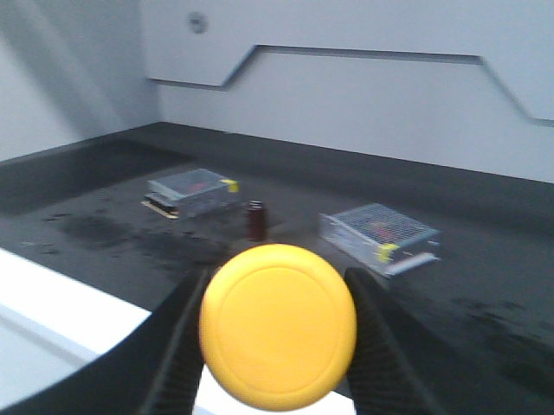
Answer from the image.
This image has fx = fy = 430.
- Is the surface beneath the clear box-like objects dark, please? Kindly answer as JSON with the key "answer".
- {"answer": "yes"}
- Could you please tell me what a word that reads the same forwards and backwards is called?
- A word that reads the same forwards and backwards is called a palindrome.
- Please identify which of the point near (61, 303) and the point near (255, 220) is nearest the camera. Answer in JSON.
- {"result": "point near (61, 303)"}
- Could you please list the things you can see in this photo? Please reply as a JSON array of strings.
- ["round orange-yellow object", "two clear box-like objects", "small dark brown cylinder", "dark surface", "pale panels"]
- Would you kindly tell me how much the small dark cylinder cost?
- The photo can't show its price.
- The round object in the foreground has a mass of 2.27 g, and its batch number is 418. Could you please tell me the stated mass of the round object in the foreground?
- The stated mass of the round object is 2.27 g.
